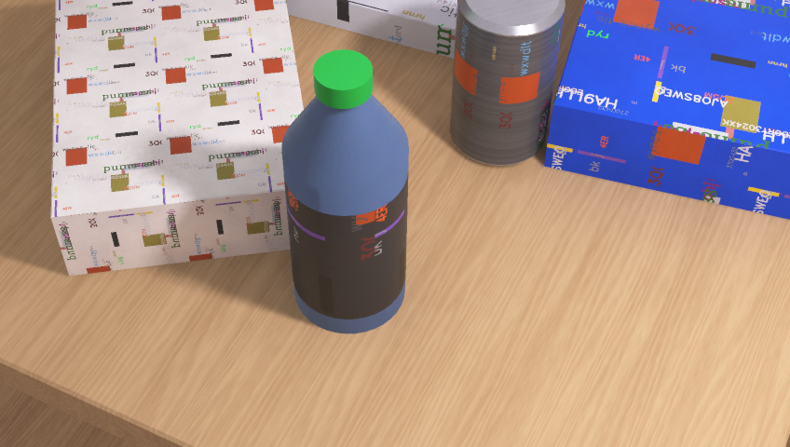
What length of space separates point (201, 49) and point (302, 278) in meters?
0.191

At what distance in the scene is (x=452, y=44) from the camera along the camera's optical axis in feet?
2.902

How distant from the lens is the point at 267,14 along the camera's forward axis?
0.838 metres

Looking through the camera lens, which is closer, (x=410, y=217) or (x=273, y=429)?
(x=273, y=429)

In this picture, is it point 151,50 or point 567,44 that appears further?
point 567,44

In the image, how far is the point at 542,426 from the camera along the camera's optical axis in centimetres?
69.8

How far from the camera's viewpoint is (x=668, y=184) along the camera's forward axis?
806 millimetres

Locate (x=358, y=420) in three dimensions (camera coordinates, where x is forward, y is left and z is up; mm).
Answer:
(699, 21, -112)

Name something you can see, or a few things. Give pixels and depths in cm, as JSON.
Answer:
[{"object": "box", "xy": [170, 130], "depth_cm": 76.6}]

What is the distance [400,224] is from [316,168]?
0.072 metres

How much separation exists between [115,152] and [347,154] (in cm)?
18.9

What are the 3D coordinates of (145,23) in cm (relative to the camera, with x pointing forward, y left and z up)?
(83.0, 16.8, 13.5)

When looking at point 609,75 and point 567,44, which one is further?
point 567,44

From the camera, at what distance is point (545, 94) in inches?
31.02

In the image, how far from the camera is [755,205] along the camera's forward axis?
79.7 cm

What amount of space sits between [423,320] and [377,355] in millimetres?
37

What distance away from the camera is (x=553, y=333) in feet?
2.425

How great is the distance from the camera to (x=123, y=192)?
732 millimetres
